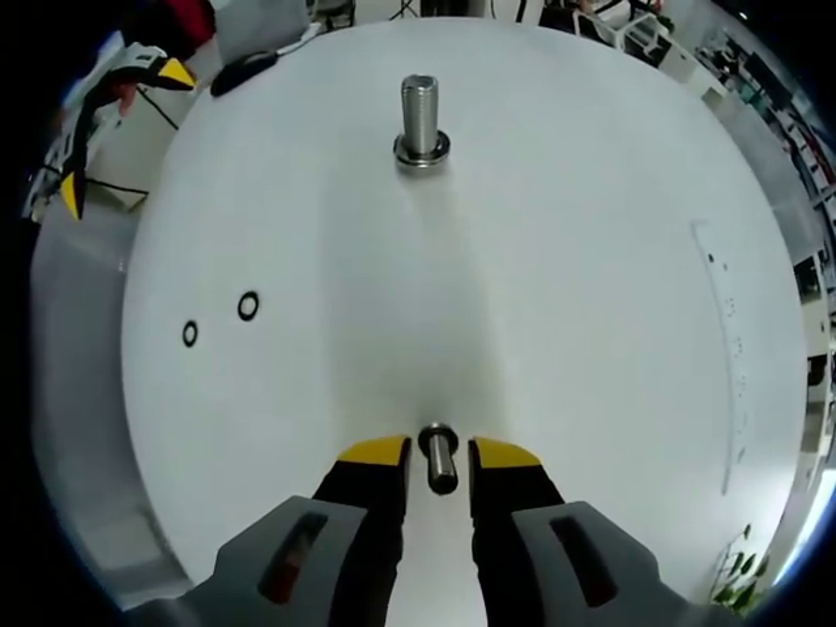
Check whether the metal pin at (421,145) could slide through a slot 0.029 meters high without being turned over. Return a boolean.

False

